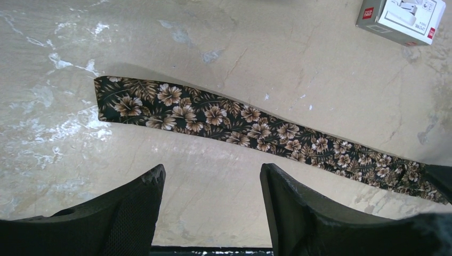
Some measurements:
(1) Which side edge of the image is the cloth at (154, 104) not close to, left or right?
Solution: Right.
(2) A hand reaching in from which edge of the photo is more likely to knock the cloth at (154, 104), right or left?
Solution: Left.
